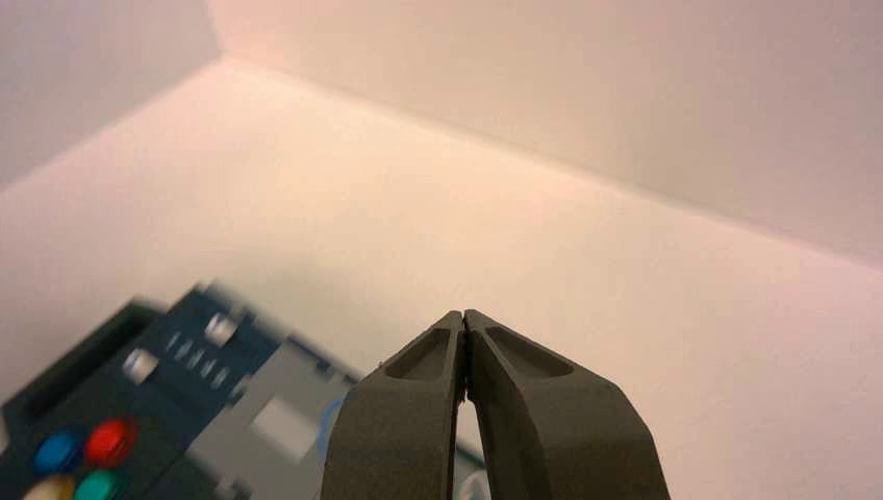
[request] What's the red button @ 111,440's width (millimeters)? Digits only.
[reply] 30
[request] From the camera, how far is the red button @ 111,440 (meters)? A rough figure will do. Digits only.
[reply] 0.31
